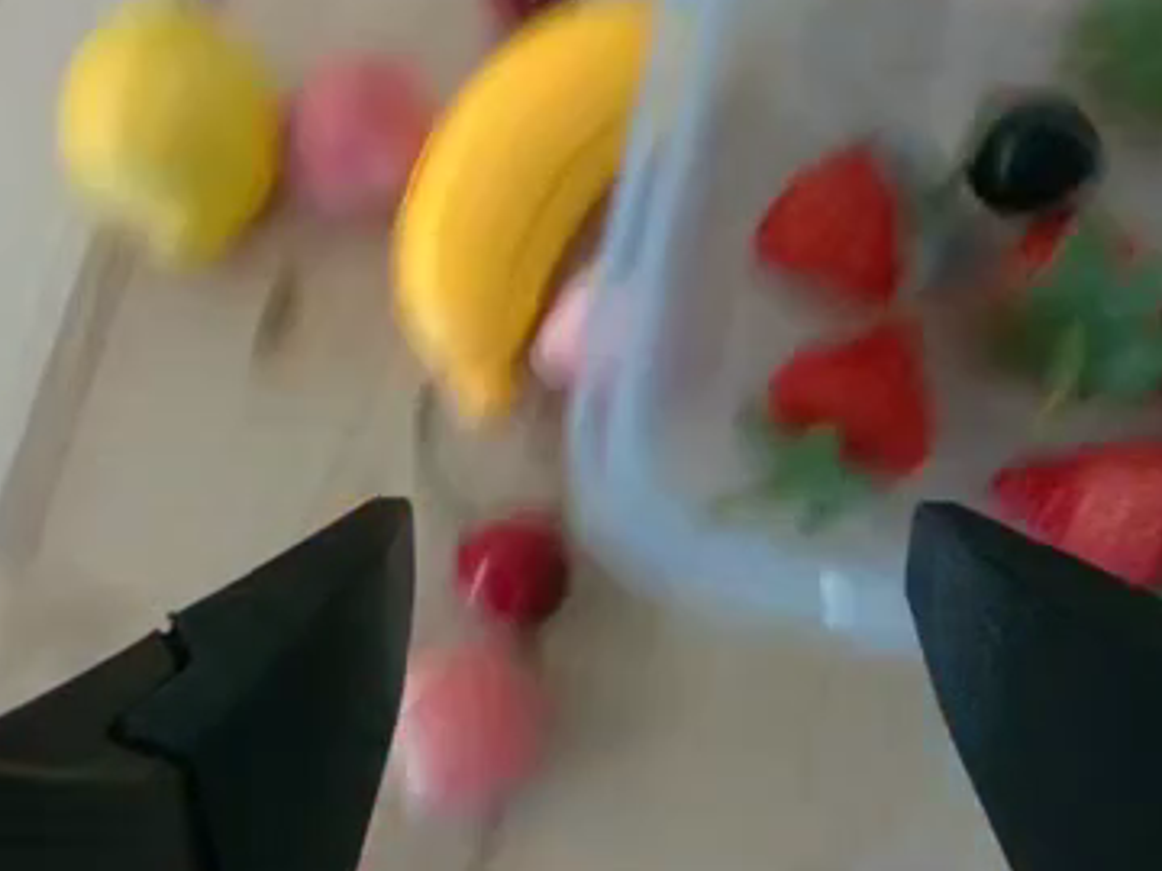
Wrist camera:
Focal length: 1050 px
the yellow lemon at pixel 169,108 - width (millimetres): 47
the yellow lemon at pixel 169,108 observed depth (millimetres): 204
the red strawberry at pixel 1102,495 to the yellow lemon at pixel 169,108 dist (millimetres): 189
